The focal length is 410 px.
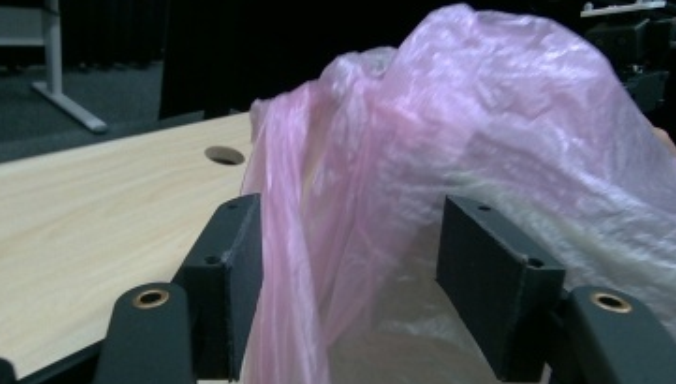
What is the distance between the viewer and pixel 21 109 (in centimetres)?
163.7

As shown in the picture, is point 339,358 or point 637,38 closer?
point 339,358

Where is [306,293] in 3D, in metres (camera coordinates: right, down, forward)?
(-0.009, 0.027, 0.107)

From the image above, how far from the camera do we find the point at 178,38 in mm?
1438

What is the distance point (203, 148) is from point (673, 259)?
475 mm

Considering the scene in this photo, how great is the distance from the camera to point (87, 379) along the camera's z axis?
58 millimetres

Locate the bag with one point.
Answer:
[313, 255]

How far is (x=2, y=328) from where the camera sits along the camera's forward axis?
0.233 metres

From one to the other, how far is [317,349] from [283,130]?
0.274 feet

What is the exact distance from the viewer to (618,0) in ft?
3.313

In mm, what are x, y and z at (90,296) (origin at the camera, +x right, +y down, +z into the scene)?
(-172, 73, 271)

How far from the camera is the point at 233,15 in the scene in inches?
59.76

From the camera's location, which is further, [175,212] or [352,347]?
[175,212]

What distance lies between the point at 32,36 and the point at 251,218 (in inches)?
83.62

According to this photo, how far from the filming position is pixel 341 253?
133mm

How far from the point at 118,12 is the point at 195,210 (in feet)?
7.400

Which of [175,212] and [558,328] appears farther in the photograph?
[175,212]

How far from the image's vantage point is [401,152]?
118 mm
